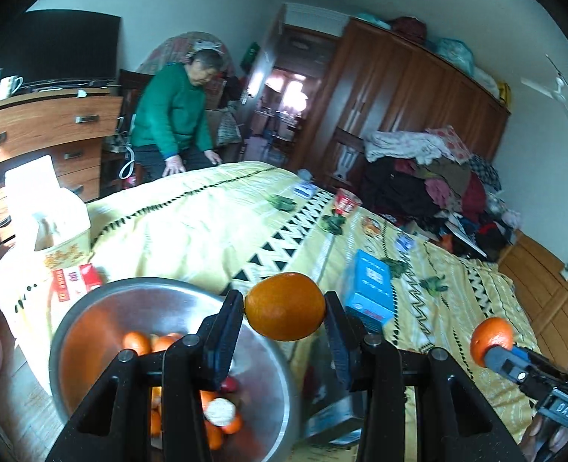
Can the camera see the metal bowl right now? (yes/no)
Yes.
camera to the spot at [369, 95] distance pls
Measure in inches. Just the number.
68.8
For the blue box at pixel [370, 288] and the spot at [152, 237], which is farther from the camera?
spot at [152, 237]
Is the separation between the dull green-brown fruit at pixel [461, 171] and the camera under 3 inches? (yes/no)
Dull green-brown fruit not visible.
Find an orange. Give the pixel, then the depth in inches.
[285, 306], 3.7 inches
